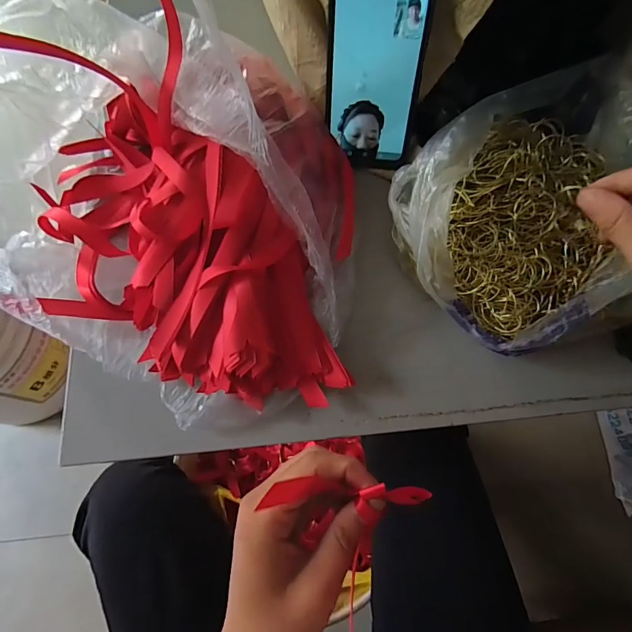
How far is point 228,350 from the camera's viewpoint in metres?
0.290

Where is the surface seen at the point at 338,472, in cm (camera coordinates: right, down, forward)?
(1.2, 8.2, 20.5)

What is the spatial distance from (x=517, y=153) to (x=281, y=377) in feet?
0.831

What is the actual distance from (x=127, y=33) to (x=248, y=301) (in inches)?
8.91

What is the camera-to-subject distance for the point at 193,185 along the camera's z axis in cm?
31.4

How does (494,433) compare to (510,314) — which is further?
(494,433)

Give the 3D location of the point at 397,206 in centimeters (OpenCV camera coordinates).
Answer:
(7.0, -9.3, 34.0)

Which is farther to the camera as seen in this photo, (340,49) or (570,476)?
(570,476)

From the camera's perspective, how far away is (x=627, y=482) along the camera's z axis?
801mm

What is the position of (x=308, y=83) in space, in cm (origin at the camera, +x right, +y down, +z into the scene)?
(-0.7, -21.6, 37.1)

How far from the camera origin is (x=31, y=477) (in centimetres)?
86.1

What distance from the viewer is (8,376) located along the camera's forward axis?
0.657 m

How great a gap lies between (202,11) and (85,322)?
0.235m

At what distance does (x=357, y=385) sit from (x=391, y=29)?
286 mm

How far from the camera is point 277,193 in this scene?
0.935ft

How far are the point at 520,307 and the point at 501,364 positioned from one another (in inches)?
2.39

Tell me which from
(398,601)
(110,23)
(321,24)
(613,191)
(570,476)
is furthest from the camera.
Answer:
(570,476)

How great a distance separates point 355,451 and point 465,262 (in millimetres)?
317

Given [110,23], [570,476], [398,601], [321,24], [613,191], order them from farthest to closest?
[570,476] > [398,601] > [321,24] > [110,23] > [613,191]

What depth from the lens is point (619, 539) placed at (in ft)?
2.614

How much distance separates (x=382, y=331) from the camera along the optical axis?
34.5 centimetres

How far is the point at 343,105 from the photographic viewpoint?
0.360 metres

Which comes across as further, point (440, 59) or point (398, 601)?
point (398, 601)
